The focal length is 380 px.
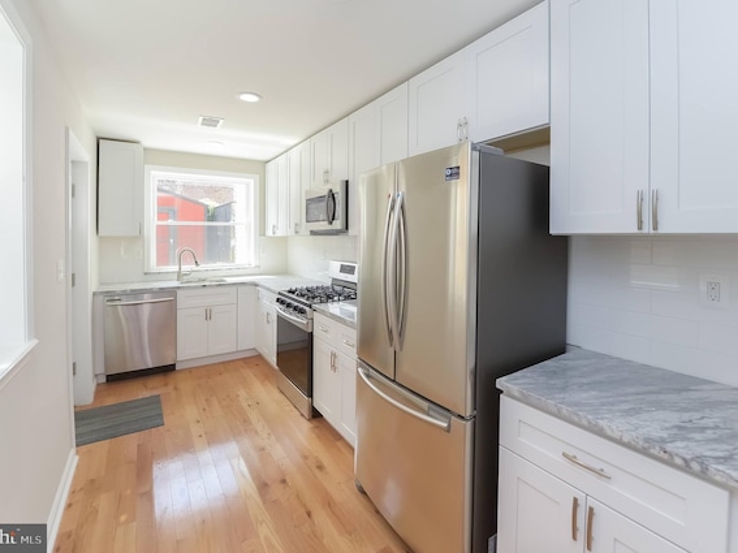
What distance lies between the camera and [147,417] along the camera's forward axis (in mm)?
3138

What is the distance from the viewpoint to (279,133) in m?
3.77

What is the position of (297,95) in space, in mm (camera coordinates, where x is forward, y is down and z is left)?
(2790, -1316, 519)

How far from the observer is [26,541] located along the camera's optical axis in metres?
1.51

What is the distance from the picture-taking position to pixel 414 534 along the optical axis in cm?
170

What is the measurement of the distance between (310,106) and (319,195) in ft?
2.45

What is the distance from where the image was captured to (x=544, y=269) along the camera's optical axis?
5.60 feet

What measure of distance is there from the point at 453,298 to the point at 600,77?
3.21 ft

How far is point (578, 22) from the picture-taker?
4.81 ft

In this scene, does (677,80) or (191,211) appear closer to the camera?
(677,80)

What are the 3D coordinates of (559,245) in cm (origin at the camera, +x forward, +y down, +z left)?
(177, -15, -89)

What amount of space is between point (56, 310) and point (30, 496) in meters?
0.99

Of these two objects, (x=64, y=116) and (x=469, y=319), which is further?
(x=64, y=116)

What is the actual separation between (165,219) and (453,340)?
170 inches

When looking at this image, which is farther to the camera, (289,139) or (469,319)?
(289,139)

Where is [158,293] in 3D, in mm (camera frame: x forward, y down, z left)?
(4014, 177, 2196)

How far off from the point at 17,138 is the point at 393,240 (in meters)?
1.60

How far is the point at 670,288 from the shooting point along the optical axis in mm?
1522

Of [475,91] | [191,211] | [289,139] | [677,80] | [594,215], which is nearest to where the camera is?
[677,80]

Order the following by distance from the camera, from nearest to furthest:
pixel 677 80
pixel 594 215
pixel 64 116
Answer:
pixel 677 80 < pixel 594 215 < pixel 64 116

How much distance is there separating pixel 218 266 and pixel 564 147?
4418 mm

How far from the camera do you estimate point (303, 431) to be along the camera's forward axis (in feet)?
9.55

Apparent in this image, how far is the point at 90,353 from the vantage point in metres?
3.45
